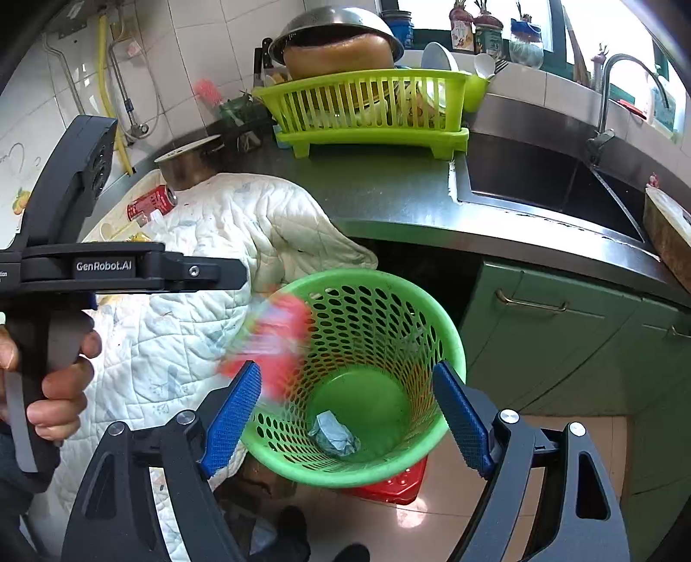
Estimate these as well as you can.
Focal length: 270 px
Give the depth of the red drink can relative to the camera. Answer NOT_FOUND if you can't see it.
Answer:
About 0.419 m
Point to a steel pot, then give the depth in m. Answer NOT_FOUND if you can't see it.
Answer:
(190,169), 0.500 m
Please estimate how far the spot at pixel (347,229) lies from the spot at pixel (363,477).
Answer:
About 0.294 m
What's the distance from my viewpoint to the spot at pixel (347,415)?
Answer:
About 0.466 m
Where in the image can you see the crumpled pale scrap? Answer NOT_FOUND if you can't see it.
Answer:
(335,435)
